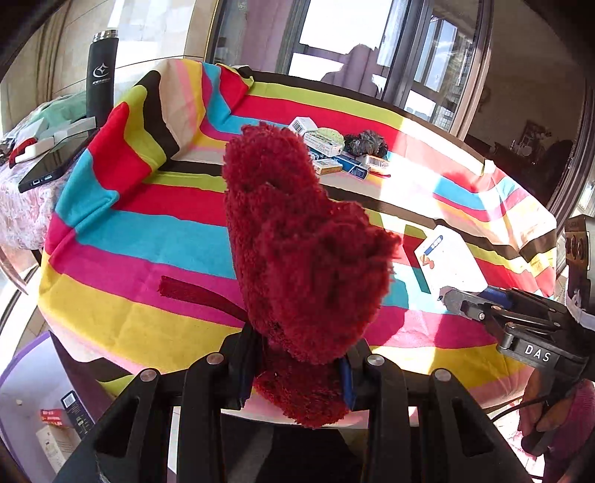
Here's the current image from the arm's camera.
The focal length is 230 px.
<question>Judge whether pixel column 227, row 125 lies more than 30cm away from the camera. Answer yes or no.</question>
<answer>yes</answer>
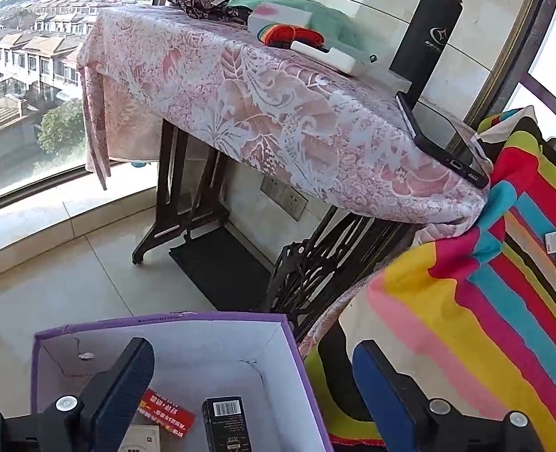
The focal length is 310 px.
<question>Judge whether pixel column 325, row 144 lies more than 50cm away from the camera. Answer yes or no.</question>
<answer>no</answer>
